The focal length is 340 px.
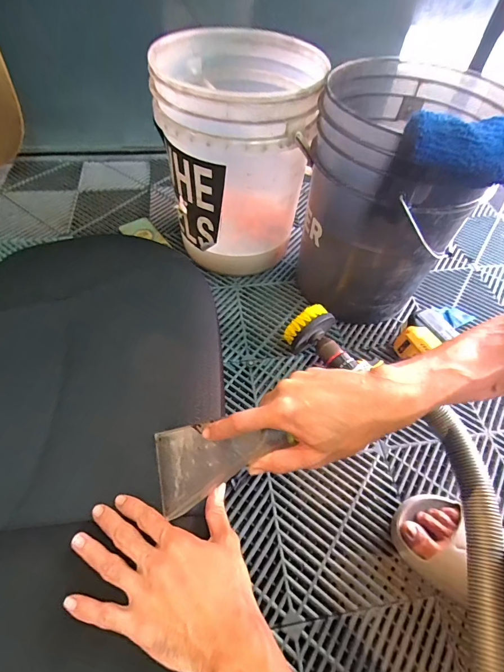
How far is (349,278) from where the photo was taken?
0.636m

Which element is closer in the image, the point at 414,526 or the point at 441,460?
the point at 414,526

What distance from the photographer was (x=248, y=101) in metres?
0.455

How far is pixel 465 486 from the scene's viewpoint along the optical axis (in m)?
0.454

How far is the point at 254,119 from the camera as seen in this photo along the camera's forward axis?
488mm

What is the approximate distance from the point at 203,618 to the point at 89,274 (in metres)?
0.495

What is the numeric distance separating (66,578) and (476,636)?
0.510m

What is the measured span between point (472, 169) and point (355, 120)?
0.503ft

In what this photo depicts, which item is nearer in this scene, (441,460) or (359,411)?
(359,411)

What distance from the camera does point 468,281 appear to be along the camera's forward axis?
83.4 cm

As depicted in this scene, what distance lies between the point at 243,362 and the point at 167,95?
1.476ft

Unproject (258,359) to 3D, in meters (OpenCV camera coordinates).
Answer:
(0.013, 0.047, 0.656)

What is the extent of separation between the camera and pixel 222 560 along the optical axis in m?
0.303

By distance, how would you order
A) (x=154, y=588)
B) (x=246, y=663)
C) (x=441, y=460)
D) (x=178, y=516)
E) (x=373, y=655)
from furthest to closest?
(x=441, y=460)
(x=373, y=655)
(x=178, y=516)
(x=154, y=588)
(x=246, y=663)

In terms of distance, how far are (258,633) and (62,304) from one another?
51.3 cm

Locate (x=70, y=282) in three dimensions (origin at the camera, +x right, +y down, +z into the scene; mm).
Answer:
(-299, -88, 556)

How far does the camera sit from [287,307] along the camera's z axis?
732 mm

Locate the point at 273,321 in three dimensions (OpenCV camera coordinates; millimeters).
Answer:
(45, -31, 712)

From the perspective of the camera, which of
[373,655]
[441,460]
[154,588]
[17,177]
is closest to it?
[154,588]

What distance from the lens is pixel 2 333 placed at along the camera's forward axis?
536mm

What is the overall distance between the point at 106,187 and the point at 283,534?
93.6 cm

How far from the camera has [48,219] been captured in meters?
0.850

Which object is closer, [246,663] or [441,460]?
[246,663]
